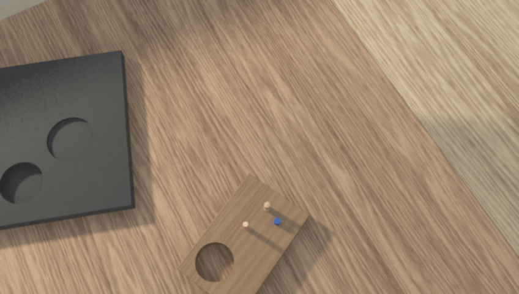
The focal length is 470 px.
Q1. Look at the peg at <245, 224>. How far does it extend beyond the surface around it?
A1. 2cm.

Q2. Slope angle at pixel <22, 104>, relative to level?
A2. 0°.

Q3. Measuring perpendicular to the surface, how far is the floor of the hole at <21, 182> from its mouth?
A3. 1cm.

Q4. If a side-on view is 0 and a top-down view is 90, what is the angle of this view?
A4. 69°.

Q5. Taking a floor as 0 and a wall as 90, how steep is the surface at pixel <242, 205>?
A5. 0°.

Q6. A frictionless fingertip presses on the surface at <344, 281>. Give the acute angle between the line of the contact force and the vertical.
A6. 0°.

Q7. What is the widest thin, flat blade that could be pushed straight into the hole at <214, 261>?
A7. 4cm.

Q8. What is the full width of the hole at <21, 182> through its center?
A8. 4cm.

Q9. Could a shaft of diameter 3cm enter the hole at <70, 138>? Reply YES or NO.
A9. YES.

